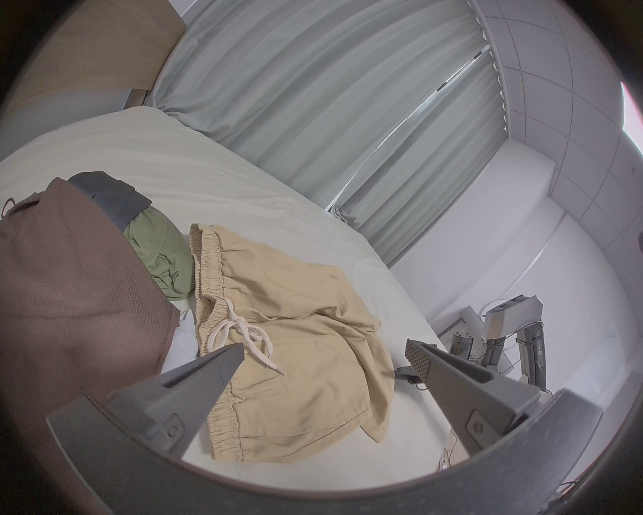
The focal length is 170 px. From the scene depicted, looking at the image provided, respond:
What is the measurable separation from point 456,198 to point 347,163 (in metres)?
1.702

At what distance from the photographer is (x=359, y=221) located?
160.3 centimetres

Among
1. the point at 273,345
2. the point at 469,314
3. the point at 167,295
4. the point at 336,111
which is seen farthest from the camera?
the point at 469,314

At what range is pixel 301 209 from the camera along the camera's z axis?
0.899 metres

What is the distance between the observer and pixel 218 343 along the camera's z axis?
0.156 m

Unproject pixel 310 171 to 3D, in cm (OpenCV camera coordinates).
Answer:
(-7.4, -60.3, 113.3)

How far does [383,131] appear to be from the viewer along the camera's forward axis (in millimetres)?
1050

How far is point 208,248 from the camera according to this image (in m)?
0.215

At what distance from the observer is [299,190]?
3.986ft

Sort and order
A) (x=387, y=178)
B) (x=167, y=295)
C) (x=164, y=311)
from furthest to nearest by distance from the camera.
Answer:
(x=387, y=178), (x=167, y=295), (x=164, y=311)

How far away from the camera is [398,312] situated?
0.739 metres

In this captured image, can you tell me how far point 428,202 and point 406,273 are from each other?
959 mm

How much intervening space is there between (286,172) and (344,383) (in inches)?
46.18

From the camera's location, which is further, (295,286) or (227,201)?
(227,201)

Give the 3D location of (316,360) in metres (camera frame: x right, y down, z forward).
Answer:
(-0.008, 0.169, 0.263)

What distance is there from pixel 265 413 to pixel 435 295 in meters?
2.427

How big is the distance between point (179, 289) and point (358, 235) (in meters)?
1.533

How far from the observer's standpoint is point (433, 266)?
200.6 centimetres

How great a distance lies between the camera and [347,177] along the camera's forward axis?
4.083 feet

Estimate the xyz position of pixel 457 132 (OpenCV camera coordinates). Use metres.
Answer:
(1.291, -1.188, 1.150)

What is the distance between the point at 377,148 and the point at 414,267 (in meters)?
1.592

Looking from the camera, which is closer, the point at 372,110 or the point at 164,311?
the point at 164,311

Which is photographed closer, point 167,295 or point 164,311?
point 164,311
